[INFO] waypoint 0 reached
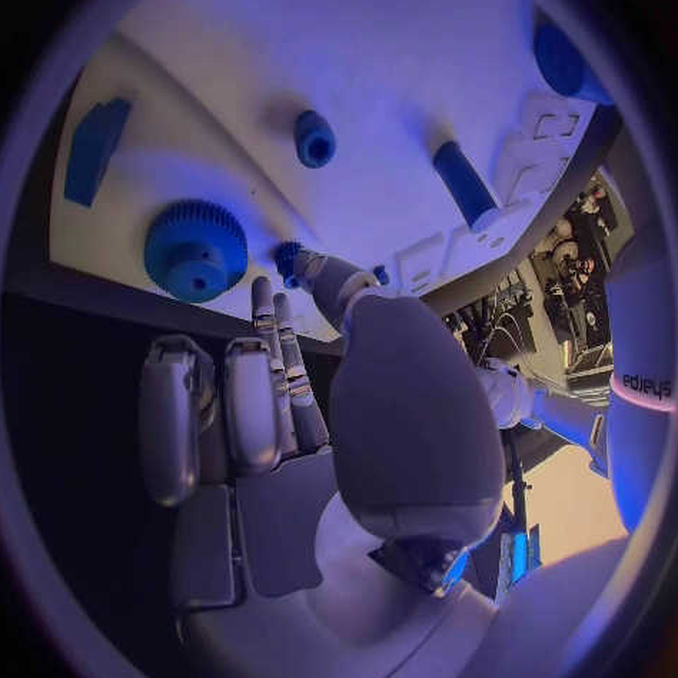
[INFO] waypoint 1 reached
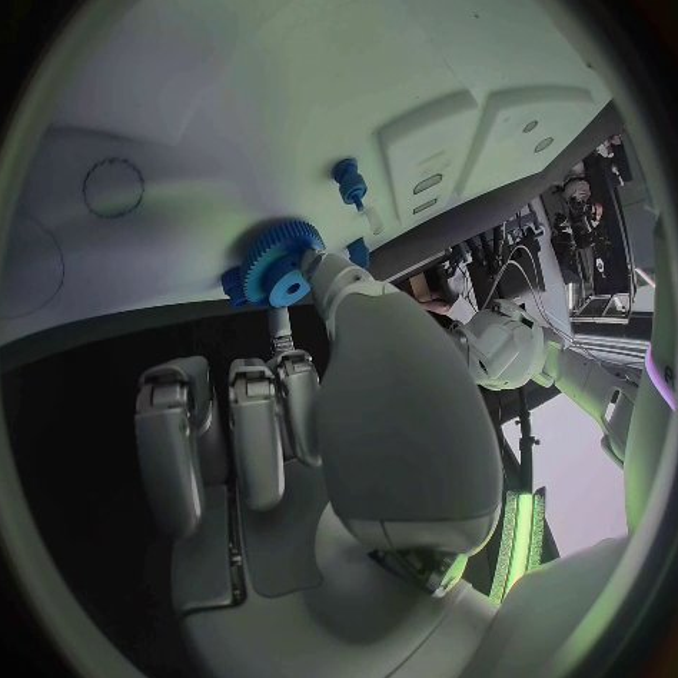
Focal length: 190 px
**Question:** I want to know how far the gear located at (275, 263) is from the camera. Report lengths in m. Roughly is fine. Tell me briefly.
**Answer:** 0.12 meters, roughly.

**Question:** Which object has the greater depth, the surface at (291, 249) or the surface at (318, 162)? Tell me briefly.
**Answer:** Probably the surface at (291, 249).

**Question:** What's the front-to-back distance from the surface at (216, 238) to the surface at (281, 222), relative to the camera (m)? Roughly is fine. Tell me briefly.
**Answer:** 0.02 meters.

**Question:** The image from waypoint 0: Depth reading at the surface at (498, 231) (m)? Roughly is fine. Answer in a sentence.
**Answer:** It's about 0.18 meters away.

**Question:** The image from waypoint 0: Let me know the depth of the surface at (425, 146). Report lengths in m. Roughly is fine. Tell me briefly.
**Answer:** 0.07 meters.

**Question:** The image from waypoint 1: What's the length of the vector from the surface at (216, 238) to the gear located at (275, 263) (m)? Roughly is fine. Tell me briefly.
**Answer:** Just about 0.04 meters.

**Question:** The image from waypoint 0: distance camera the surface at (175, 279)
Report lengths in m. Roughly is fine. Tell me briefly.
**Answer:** Depth: 0.08 meters.

